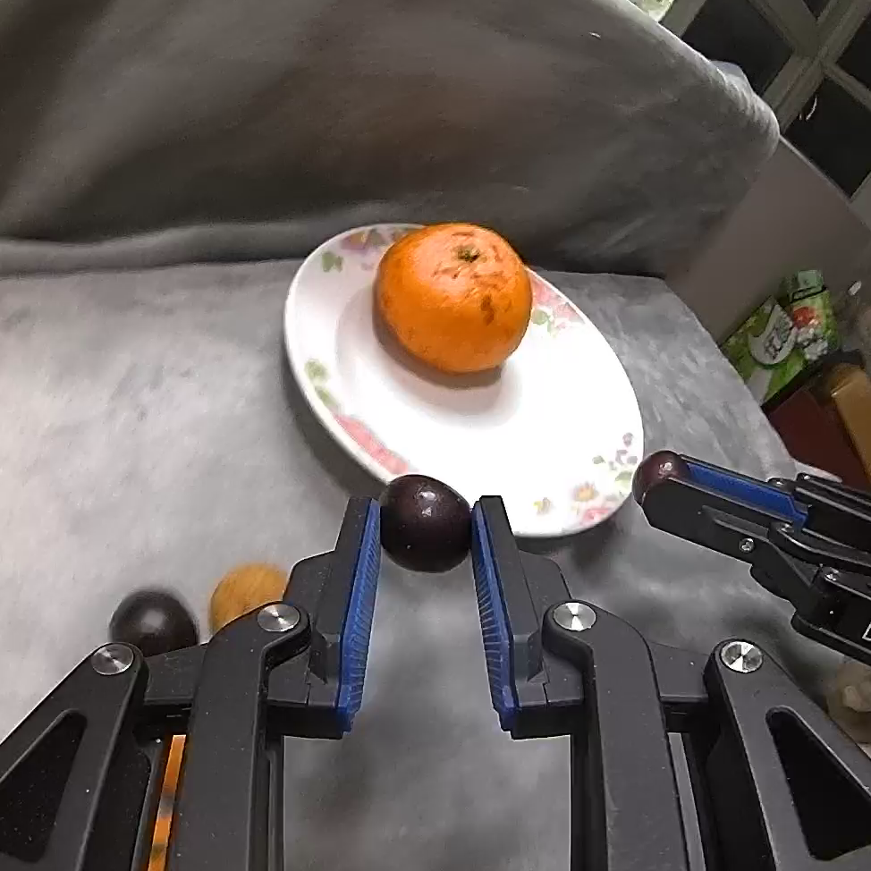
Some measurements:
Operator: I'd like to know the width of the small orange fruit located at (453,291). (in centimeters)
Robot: 7.0
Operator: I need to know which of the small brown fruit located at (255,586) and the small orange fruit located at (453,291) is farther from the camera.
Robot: small orange fruit
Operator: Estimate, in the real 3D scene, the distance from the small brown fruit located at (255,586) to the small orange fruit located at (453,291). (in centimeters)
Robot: 14.0
